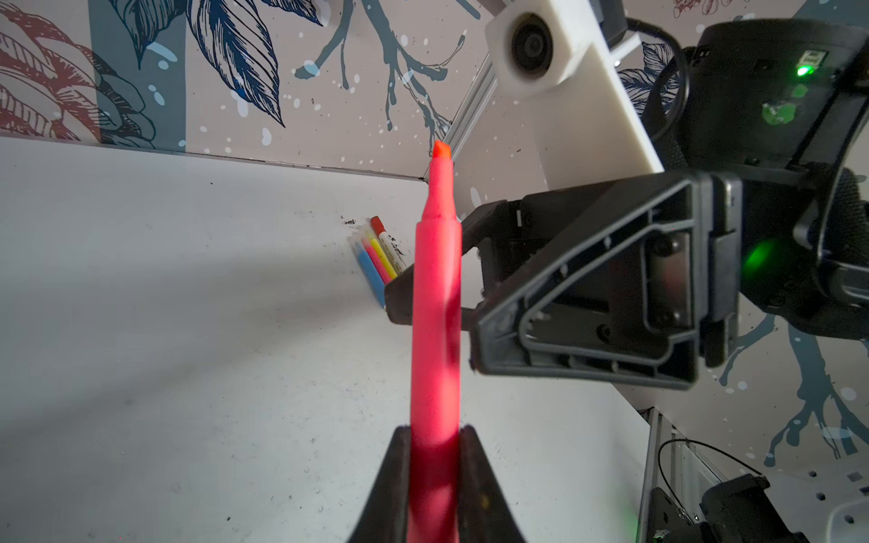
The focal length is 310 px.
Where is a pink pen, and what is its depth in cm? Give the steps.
Pixel: (435, 306)
Endpoints: (412, 341), (459, 342)
Size in pixels = √((459 − 412)² + (342 − 341)²) = 47 px
Physical size ≈ 1.4 cm
Distance = focal length × physical size / size in pixels = 310 × 1.4 / 47 = 9.2 cm
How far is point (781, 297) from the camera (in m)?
0.15
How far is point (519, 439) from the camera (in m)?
0.39
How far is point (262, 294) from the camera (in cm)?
34.0
